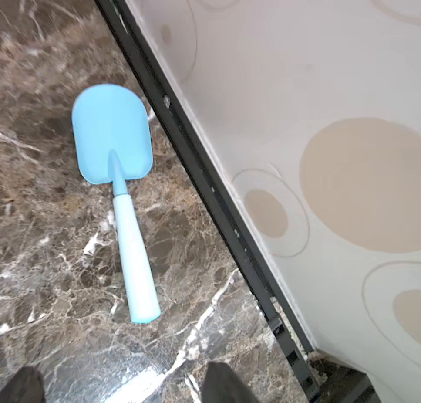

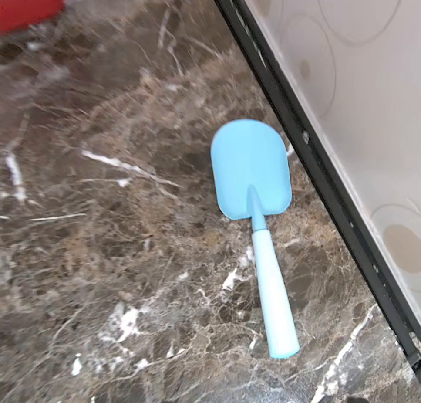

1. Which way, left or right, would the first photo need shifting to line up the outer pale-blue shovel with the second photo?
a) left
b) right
b)
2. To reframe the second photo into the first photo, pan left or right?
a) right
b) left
a)
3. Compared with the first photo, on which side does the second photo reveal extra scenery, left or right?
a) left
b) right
a)
